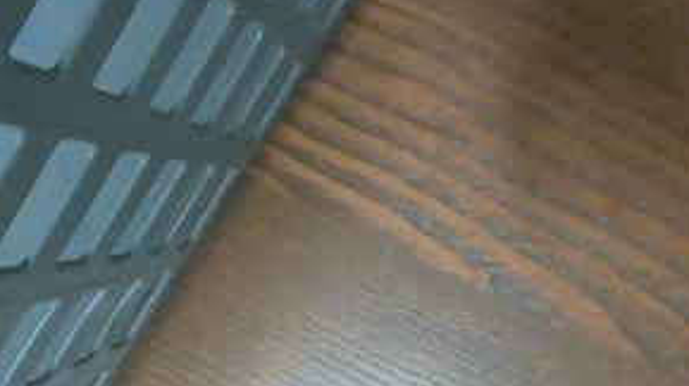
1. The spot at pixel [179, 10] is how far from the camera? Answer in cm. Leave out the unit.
15
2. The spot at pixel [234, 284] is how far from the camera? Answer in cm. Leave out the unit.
29
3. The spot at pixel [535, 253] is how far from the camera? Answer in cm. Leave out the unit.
27
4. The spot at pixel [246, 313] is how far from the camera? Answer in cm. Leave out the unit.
29
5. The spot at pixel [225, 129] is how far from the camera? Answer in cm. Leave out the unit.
22
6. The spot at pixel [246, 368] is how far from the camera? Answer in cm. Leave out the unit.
29
